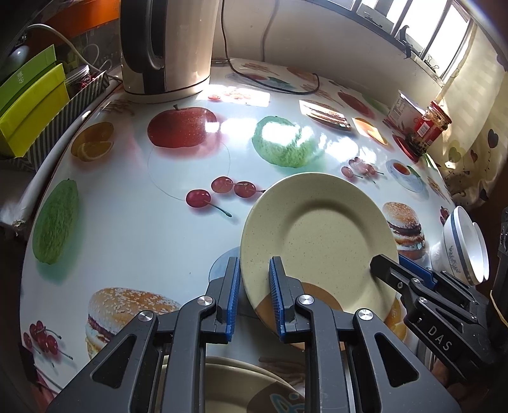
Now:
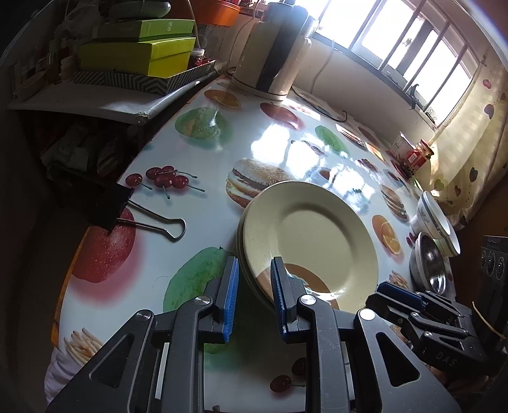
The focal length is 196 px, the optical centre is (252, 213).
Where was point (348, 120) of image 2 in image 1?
[322, 87]
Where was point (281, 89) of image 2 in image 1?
[188, 78]
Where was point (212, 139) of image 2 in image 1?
[63, 257]
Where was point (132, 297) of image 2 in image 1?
out of view
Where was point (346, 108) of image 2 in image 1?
[316, 68]
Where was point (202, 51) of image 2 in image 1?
[85, 68]
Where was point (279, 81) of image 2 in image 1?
[177, 71]
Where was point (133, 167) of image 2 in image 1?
[22, 323]
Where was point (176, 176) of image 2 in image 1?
[47, 337]
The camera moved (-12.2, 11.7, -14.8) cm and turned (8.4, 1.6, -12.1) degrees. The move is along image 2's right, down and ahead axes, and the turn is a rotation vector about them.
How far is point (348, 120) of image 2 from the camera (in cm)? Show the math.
In image 1: (322, 87)
Lens distortion: too large to triangulate
Estimated depth ≈ 53.3 cm
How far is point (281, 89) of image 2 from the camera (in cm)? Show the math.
In image 1: (188, 78)
Lens distortion: too large to triangulate
Estimated depth ≈ 37.7 cm
